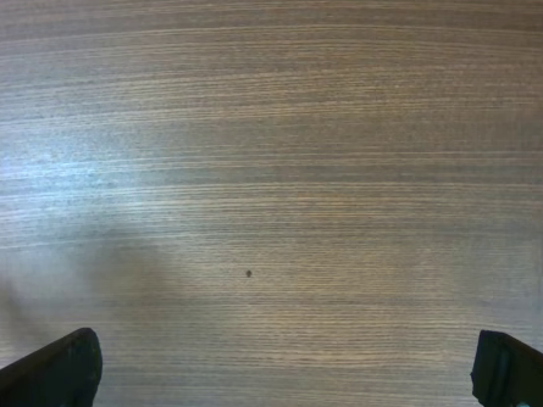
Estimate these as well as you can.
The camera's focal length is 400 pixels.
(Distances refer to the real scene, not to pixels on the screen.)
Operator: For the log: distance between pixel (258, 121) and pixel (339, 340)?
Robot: ~19.3 centimeters.
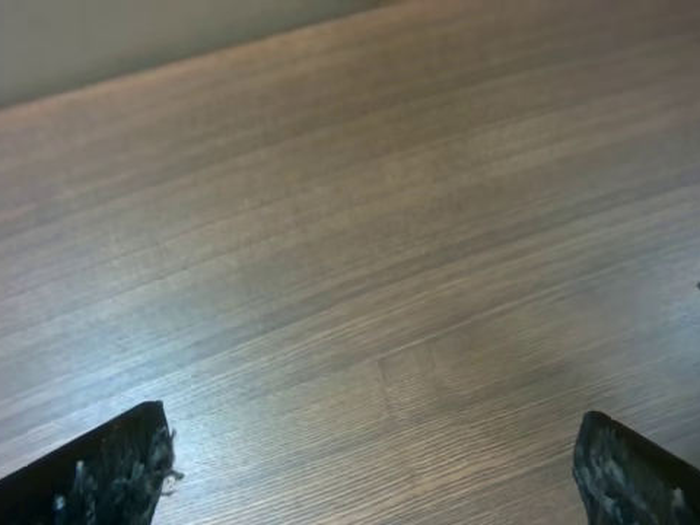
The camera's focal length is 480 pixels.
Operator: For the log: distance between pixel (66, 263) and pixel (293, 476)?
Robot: ~23.0 centimeters.
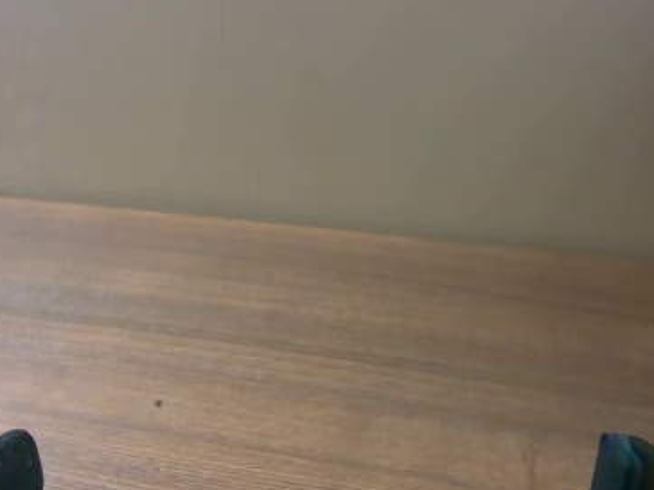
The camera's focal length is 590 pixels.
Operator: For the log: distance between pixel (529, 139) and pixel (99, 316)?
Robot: ~43.6 centimeters.
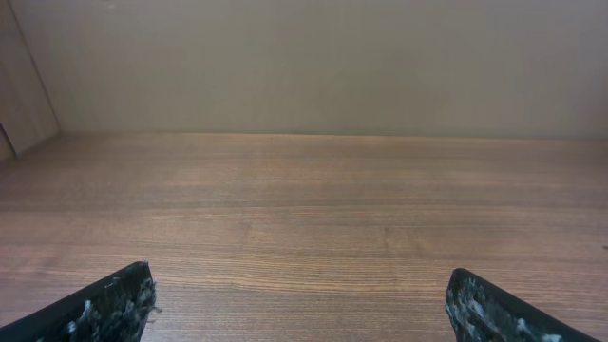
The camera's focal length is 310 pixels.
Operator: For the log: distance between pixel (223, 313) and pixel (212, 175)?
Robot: ~25.5 centimeters.
